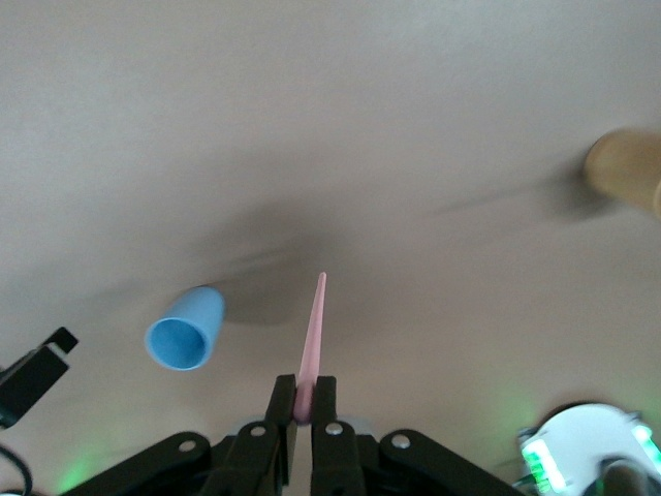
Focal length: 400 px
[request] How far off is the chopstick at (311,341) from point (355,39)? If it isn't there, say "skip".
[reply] 0.371 metres
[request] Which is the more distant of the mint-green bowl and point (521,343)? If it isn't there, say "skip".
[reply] skip
